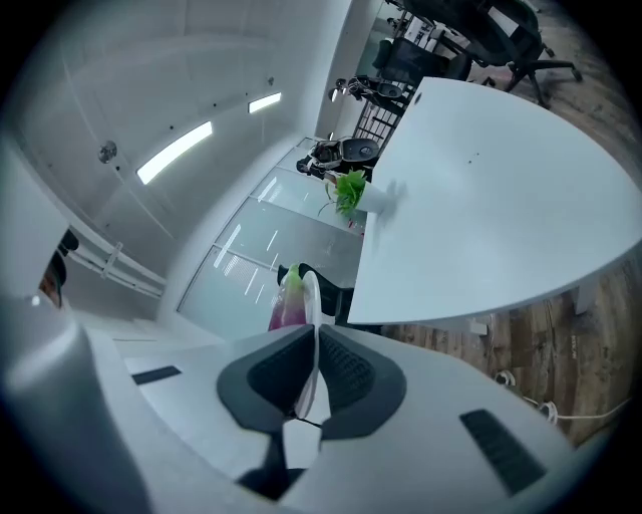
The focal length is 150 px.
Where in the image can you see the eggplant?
(289,302)

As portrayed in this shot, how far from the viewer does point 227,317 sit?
1.785 meters

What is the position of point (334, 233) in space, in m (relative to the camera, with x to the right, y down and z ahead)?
(0.255, -0.378, 2.718)

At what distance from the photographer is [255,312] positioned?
1.900 m

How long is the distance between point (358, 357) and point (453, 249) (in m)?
0.224

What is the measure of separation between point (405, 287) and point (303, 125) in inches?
211.44

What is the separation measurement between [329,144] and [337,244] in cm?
157.6

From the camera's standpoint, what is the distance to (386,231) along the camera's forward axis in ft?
1.458

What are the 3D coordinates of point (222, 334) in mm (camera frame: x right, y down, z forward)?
(-1311, 1076, 1675)

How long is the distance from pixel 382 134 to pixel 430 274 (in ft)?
15.471

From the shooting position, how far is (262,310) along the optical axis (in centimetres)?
192.9

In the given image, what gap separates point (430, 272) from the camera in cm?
22.0

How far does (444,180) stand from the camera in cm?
23.2

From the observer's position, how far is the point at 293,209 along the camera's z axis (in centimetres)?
274.8

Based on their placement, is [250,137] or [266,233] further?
[250,137]

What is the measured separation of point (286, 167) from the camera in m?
3.199

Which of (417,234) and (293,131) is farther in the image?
(293,131)

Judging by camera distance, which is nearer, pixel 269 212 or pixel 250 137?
pixel 269 212
